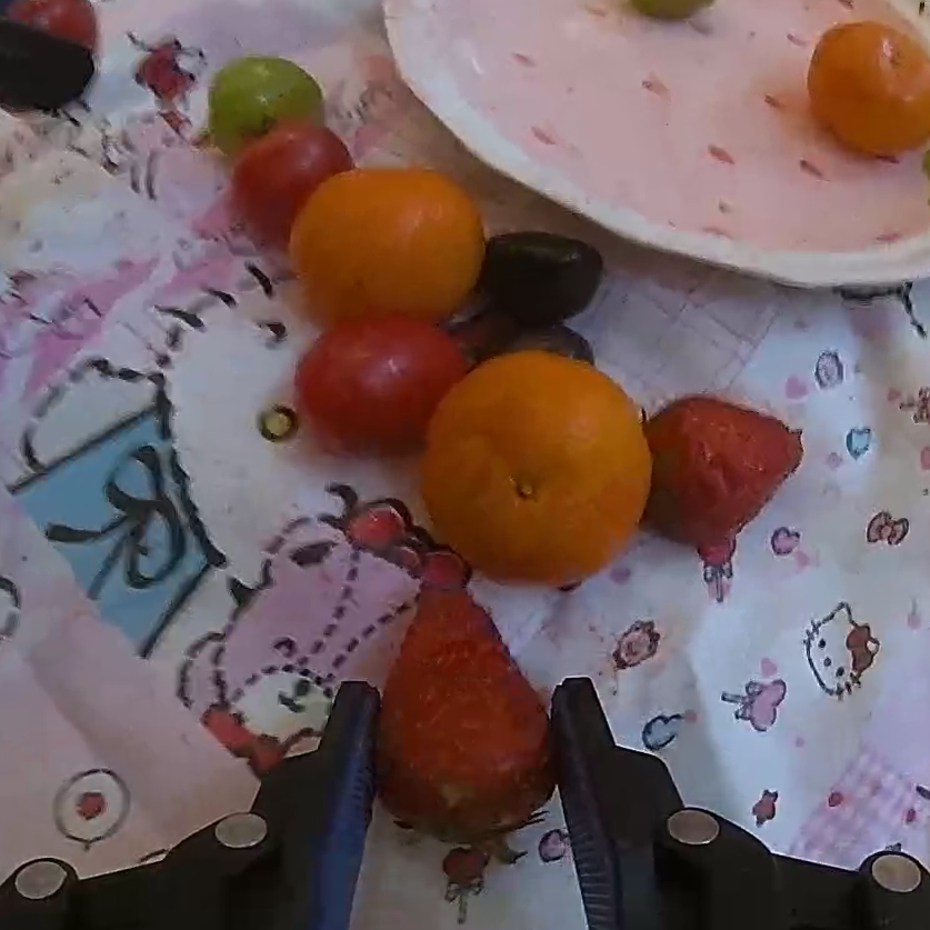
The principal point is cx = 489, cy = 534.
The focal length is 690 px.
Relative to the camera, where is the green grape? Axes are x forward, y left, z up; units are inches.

[5.9, 2.1, 4.4]

